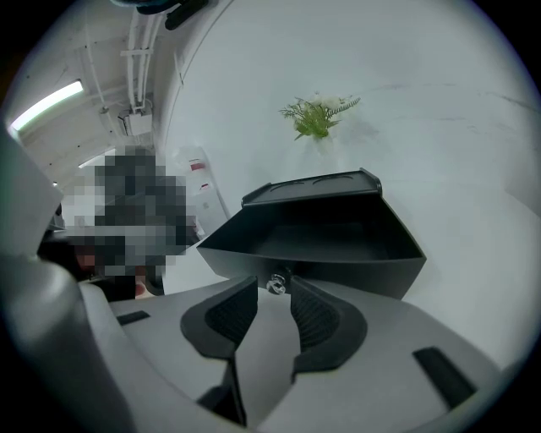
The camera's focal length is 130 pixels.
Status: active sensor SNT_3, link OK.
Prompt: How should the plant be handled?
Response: Gently, without crushing the leaves.

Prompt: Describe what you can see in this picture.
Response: A two-fingered black gripper points toward a dark open box on a white surface, with some greenery beyond it. Part of the view on the left is pixelated, and a lit ceiling light and pipes show above it.

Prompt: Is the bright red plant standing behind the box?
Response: The plant behind the box is green, not bright red.

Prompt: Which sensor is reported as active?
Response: SNT_3

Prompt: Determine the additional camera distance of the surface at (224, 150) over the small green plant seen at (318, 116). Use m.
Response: 0.552 metres

